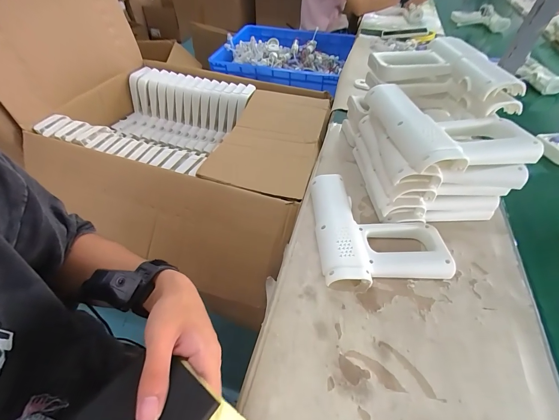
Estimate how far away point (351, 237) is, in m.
0.426
